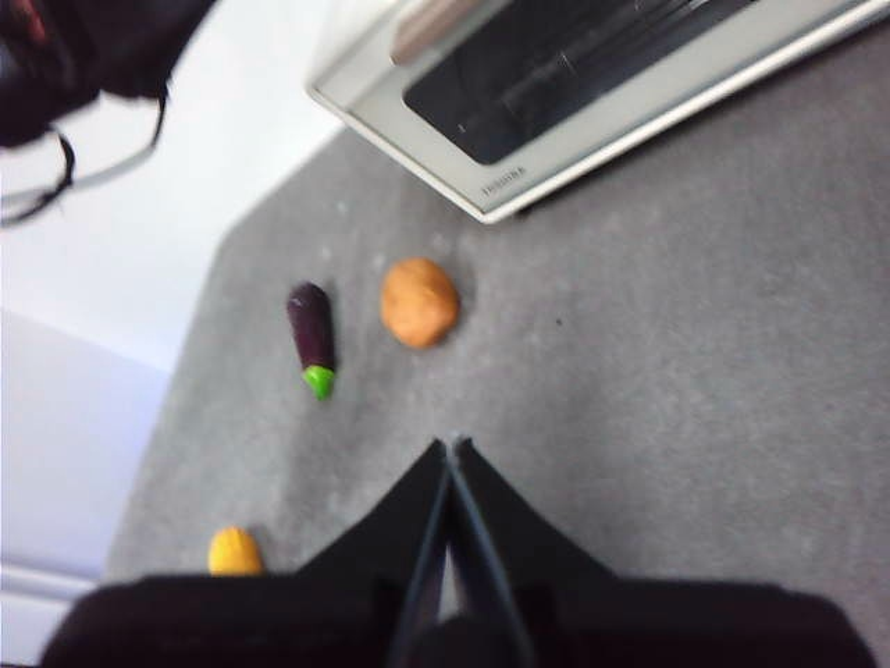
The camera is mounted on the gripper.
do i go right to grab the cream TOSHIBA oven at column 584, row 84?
Yes.
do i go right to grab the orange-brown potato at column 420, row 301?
No.
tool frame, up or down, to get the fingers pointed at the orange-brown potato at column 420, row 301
Down.
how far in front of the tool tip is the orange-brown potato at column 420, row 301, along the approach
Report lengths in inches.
13.8 inches.
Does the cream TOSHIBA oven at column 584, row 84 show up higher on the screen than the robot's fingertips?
Yes.
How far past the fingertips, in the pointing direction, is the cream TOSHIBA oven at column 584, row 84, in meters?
0.301 meters.
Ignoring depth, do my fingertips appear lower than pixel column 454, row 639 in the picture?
No.
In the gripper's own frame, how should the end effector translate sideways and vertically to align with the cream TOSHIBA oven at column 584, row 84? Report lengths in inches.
Right: 3.1 inches, then up: 2.9 inches.
